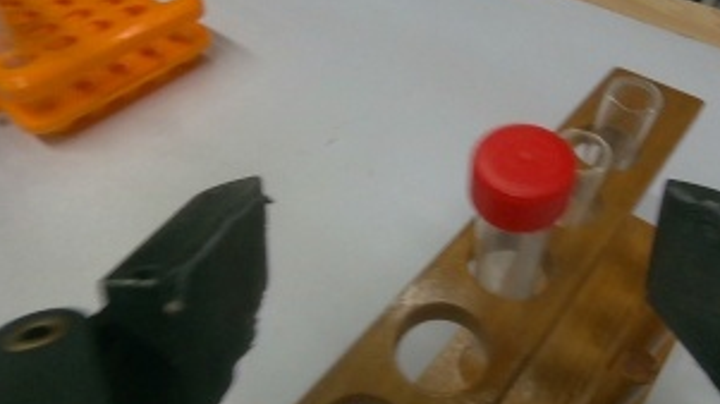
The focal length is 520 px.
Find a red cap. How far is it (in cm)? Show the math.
Location: (525, 158)
Opposite edges: (523, 125), (523, 230)
Size in pixels = 230 − 125 = 105 px
Physical size ≈ 2.2 cm
Distance = focal length × physical size ÷ size in pixels = 520 × 2.2 ÷ 105 = 10.9 cm
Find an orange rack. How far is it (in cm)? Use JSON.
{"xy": [101, 20], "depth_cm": 30.6}
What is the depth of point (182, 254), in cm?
6.9
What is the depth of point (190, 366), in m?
0.068
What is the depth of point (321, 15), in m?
0.398
